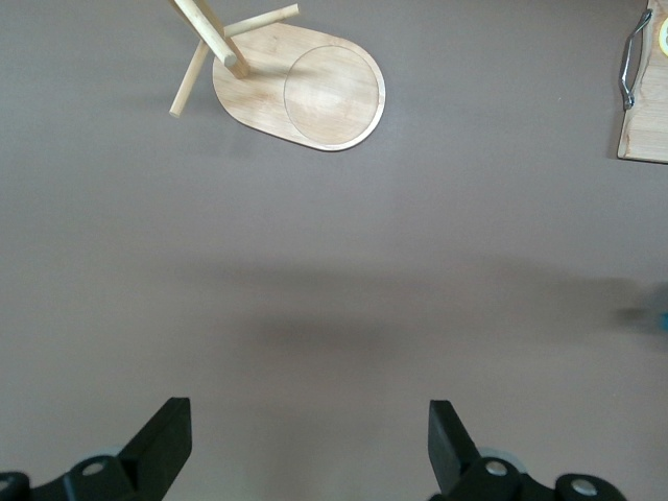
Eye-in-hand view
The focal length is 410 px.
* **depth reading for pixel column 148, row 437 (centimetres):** 11.9
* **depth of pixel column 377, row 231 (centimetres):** 54.5
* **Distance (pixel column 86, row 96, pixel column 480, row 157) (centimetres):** 51.3
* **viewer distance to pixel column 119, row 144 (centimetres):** 52.1
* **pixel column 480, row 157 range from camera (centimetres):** 52.9
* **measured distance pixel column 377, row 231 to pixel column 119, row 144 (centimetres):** 35.5
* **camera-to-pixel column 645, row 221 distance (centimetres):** 54.6
